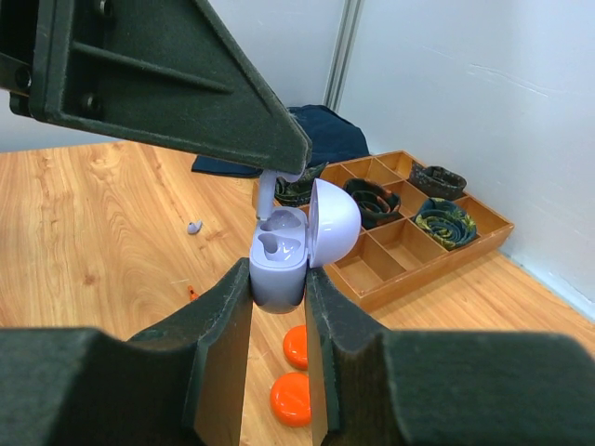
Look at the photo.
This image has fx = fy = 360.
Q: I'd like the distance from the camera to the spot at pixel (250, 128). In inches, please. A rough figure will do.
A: 5 inches.
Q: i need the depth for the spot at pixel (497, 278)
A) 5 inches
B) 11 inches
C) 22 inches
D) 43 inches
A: C
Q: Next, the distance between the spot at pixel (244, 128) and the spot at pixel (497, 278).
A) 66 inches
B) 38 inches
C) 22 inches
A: C
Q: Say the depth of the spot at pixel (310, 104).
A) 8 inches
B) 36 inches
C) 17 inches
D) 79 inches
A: B
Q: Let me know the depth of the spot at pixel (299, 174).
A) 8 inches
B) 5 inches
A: B
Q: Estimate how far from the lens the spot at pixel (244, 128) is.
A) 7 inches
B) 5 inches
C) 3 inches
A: B
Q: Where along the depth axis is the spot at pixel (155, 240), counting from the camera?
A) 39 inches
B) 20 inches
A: B
